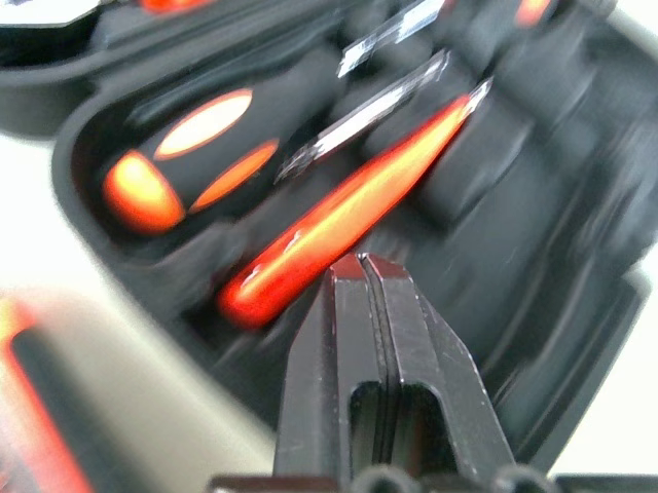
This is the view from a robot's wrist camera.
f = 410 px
the black-and-orange-handled screwdriver located at (257,295) width:
0.6 inches
camera-to-black-and-orange screwdriver located at (213,153) distance:
4.2 inches
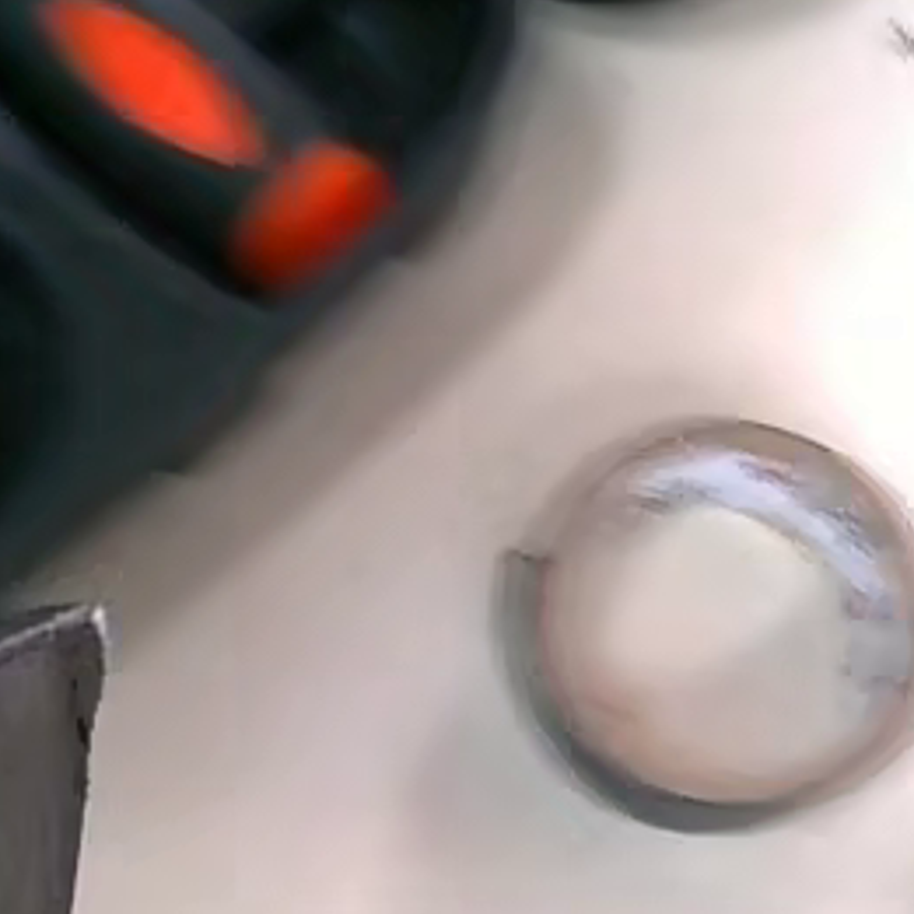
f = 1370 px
the tape roll width:
1.9 inches
camera-to-tape roll distance:
6.2 inches
